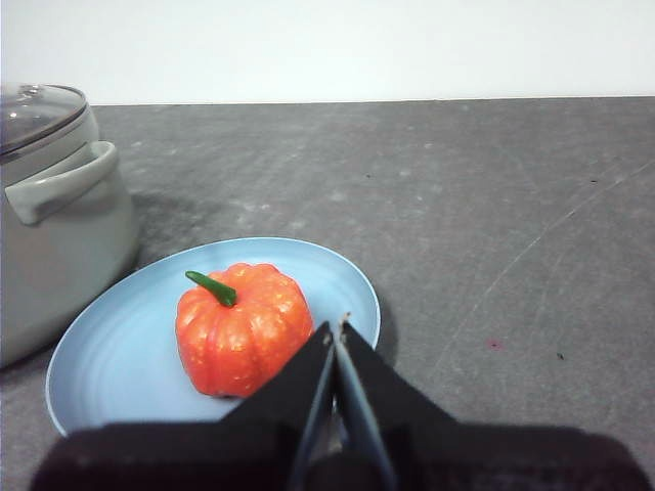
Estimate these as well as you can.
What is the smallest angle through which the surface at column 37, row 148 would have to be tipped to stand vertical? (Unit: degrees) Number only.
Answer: 17
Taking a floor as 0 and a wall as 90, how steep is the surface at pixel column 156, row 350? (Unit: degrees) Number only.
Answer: 3
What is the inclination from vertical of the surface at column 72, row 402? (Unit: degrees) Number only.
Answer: 37
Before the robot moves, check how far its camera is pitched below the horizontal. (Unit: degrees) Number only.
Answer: 33
